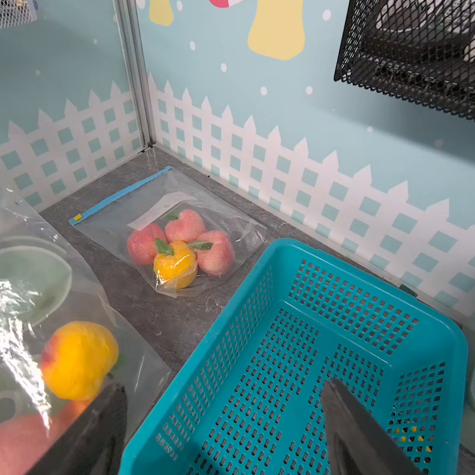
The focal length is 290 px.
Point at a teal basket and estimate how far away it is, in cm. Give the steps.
Position in the image: (226, 448)
Opposite edges: (177, 374), (464, 374)
Size in the image = 464 − 177 = 287 px
True size ≈ 32.5 cm
Depth = focal length × true size ÷ size in the image = 290 × 32.5 ÷ 287 = 32.8 cm
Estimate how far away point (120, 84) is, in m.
0.708
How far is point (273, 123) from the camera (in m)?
0.564
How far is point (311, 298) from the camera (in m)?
0.469
